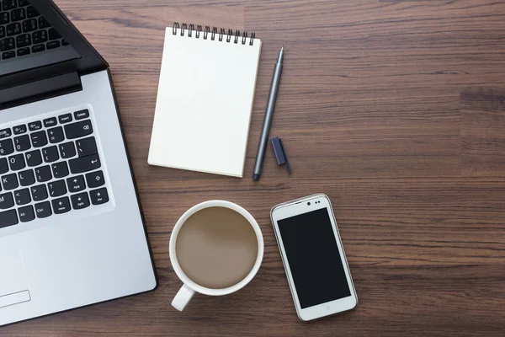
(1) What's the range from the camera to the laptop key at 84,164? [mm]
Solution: 783 mm, roughly.
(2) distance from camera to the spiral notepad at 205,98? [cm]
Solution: About 81.3 cm.
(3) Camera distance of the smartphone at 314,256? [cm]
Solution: Looks like 81.2 cm.
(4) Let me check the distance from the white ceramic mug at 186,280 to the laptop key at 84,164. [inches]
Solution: Close to 6.3 in.
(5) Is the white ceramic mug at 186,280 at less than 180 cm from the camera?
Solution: Yep
